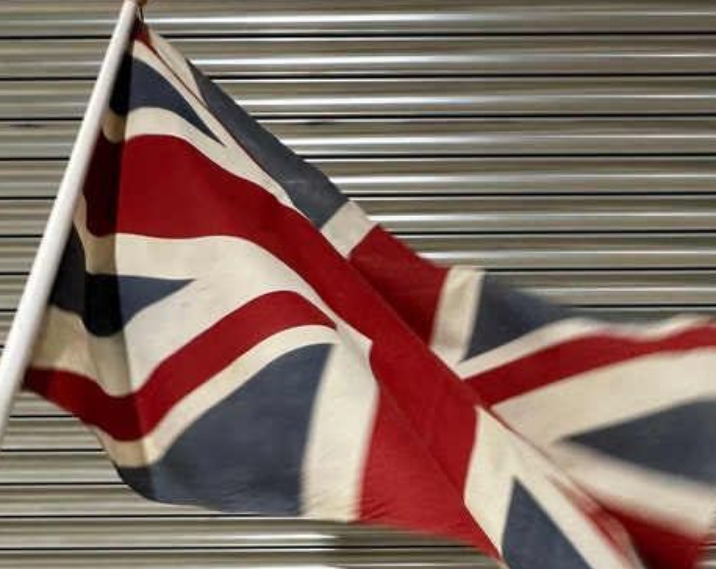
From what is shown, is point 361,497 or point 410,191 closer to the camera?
point 361,497

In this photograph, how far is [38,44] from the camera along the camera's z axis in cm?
236

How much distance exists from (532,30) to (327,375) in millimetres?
1522

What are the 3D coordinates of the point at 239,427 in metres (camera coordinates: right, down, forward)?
(-0.16, 0.20, 1.24)

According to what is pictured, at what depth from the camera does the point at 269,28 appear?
93.9 inches

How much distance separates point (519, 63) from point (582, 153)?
0.97 feet

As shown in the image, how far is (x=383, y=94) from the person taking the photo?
2393 millimetres

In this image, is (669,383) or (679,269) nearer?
(669,383)

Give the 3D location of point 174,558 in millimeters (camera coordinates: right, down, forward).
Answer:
(-485, 723, 2361)

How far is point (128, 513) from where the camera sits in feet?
7.72

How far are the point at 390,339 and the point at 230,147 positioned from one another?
0.42m

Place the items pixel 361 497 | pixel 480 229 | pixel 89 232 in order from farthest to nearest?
pixel 480 229 → pixel 89 232 → pixel 361 497

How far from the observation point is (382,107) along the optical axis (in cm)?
240

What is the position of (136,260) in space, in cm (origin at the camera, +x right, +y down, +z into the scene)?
(-34, -4, 136)

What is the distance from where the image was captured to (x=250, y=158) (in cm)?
152

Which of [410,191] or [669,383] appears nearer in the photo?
[669,383]

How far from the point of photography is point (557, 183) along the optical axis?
2.40m

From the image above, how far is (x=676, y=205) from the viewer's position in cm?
243

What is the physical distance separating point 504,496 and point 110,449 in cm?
57

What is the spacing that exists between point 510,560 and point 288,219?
60 centimetres

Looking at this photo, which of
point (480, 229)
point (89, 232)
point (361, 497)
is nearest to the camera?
point (361, 497)

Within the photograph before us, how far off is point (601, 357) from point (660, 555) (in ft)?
0.99

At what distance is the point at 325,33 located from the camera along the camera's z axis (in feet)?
7.87
